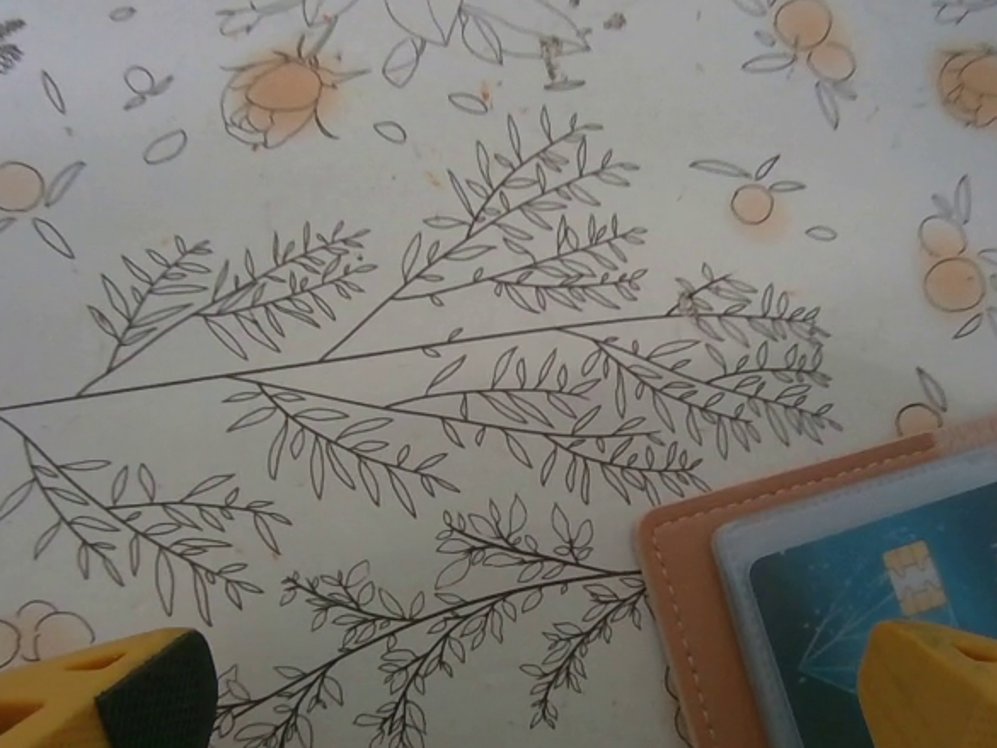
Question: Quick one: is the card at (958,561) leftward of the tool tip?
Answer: no

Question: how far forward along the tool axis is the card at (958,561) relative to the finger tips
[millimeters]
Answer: The card at (958,561) is 24 mm ahead.

